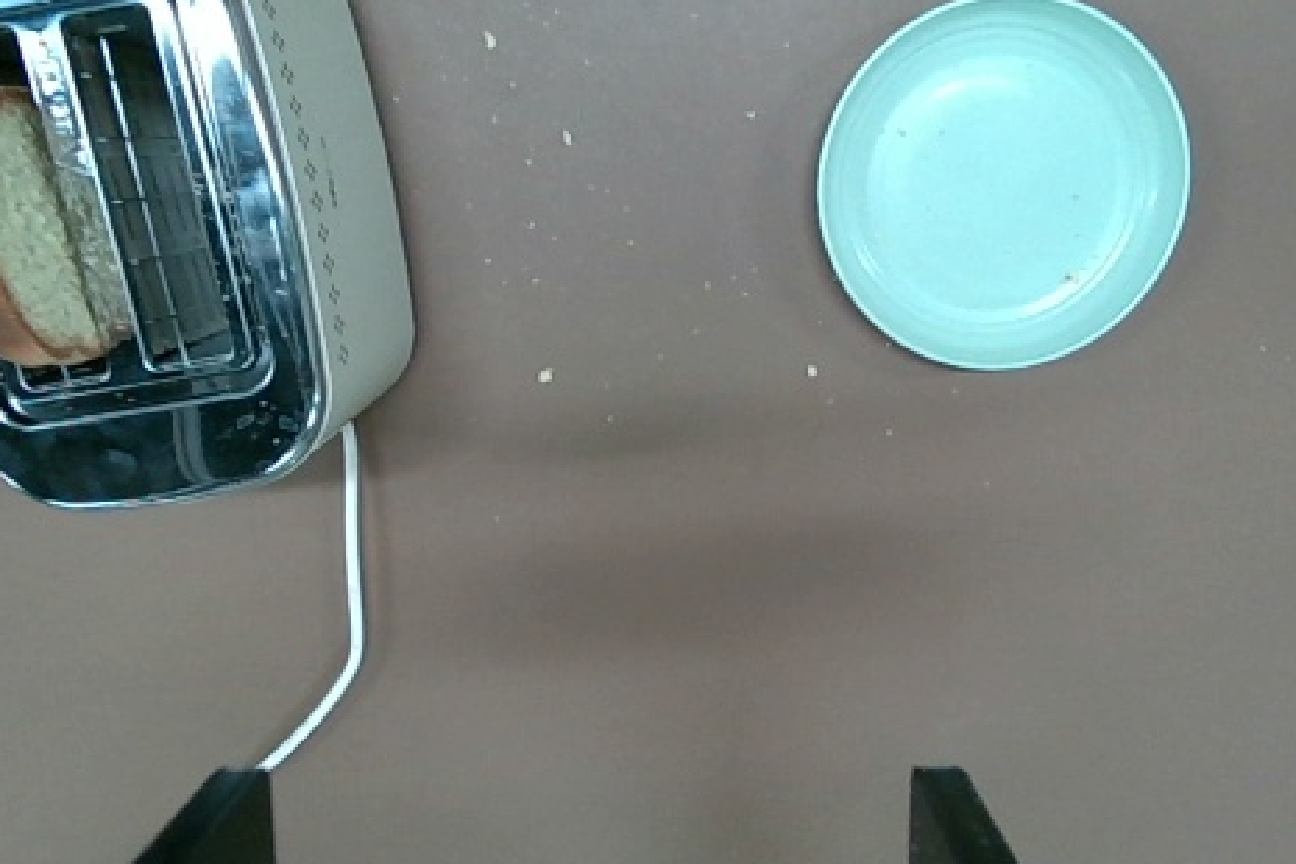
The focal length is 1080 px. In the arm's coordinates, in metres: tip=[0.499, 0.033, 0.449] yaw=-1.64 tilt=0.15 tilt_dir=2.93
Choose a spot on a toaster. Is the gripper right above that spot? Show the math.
Toaster: pixel (182, 43)
Going straight down, the gripper lands at: (662, 301)
Gap right in the image ≈ -0.173 m
Gap up in the image ≈ 0.131 m
Image right, in the arm's axes = (cos(yaw), sin(yaw)) = (cos(-1.64), sin(-1.64)) = (-0.069, -0.998)
Image up, in the arm's axes = (-sin(yaw), cos(yaw)) = (0.998, -0.069)
Move = gap right * image right + gap up * image up = -0.173 * (-0.069, -0.998) + 0.131 * (0.998, -0.069) = (0.143, 0.164) m
Goal = tip + move = (0.499, 0.033) + (0.143, 0.164) = (0.642, 0.197) m
Length of the move = sqrt(0.143^2 + 0.164^2) = 0.218 m
Lined up (within 0.02 m)? 0.218 >= 0.02, so no
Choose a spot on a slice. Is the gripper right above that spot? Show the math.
Slice: pixel (15, 224)
Going straight down, the gripper lands at: (662, 301)
Gap right in the image ≈ -0.230 m
Gap up in the image ≈ 0.067 m
Image right, in the arm's axes = (cos(yaw), sin(yaw)) = (cos(-1.64), sin(-1.64)) = (-0.069, -0.998)
Image up, in the arm's axes = (-sin(yaw), cos(yaw)) = (0.998, -0.069)
Move = gap right * image right + gap up * image up = -0.230 * (-0.069, -0.998) + 0.067 * (0.998, -0.069) = (0.083, 0.225) m
Goal = tip + move = (0.499, 0.033) + (0.083, 0.225) = (0.582, 0.258) m
Length of the move = sqrt(0.083^2 + 0.225^2) = 0.240 m
Lined up (within 0.02 m)? 0.240 >= 0.02, so no
